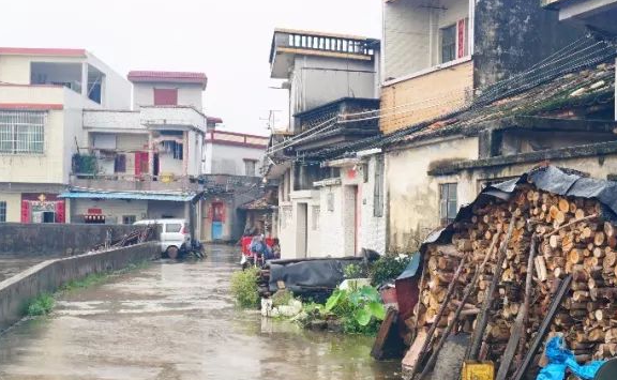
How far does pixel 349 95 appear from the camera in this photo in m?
30.3

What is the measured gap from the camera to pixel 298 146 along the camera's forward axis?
27.2m

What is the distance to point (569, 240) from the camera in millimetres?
8341

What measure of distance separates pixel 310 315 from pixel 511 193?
633 cm

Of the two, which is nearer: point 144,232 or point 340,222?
point 340,222

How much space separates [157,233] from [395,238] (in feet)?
81.8

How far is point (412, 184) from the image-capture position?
16.8m

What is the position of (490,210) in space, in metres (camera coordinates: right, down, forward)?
(2.16, 0.24, 10.08)

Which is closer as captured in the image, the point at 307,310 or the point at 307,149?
the point at 307,310

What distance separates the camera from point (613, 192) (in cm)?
773

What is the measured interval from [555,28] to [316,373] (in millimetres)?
13407

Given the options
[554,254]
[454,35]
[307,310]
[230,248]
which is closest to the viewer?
[554,254]

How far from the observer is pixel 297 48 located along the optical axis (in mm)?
30132

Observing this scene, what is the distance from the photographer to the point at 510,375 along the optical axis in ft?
28.5

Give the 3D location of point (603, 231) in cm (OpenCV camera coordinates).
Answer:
(279, 39, 789)

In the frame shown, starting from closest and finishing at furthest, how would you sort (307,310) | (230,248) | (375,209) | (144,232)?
(307,310), (375,209), (144,232), (230,248)

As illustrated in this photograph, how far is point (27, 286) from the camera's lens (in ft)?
55.2

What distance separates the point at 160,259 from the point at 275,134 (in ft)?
25.2

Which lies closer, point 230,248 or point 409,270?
point 409,270

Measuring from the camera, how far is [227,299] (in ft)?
64.9

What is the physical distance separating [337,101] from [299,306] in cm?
1098

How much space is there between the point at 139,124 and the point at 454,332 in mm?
41635

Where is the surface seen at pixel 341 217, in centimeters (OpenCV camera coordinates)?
(85, 72, 2211)
